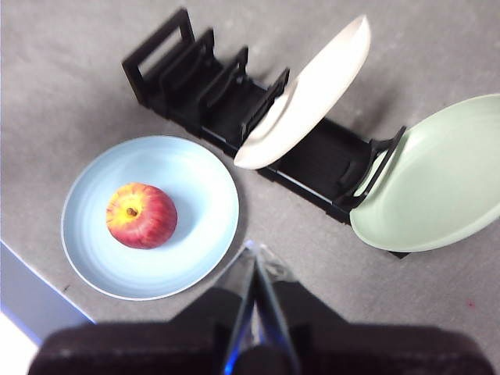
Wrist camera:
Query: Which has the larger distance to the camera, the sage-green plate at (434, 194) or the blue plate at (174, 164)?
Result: the blue plate
